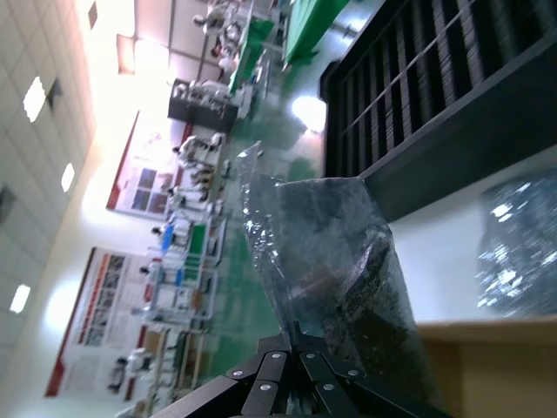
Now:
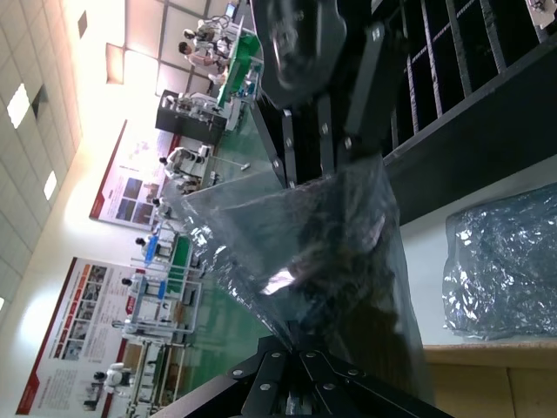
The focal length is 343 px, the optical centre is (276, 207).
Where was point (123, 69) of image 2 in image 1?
[134, 59]
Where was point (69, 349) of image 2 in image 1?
[91, 336]
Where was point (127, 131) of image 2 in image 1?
[140, 121]
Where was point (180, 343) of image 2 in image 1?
[198, 329]
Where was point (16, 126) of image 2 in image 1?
[32, 120]
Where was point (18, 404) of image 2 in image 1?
[46, 387]
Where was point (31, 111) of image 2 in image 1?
[47, 103]
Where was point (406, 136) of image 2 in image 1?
[440, 107]
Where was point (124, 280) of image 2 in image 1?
[141, 269]
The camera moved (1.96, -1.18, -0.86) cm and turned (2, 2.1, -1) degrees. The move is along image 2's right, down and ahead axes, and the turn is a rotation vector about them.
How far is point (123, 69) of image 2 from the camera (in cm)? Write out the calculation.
Match in image 1: (134, 59)
Lens distortion: small
With the camera's turn undone = (134, 59) rotated by (-2, -2.1, 1) degrees = (124, 68)
Shift in x = 124 - 123 = 1 px, too small to triangulate
Depth ≈ 824.5 cm
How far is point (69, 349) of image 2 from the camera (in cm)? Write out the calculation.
Match in image 1: (91, 336)
Lens distortion: small
With the camera's turn undone = (91, 336) rotated by (-2, -2.1, 1) degrees = (69, 349)
Shift in x = 69 - 69 = 0 px, too small to triangulate
Depth ≈ 652.1 cm
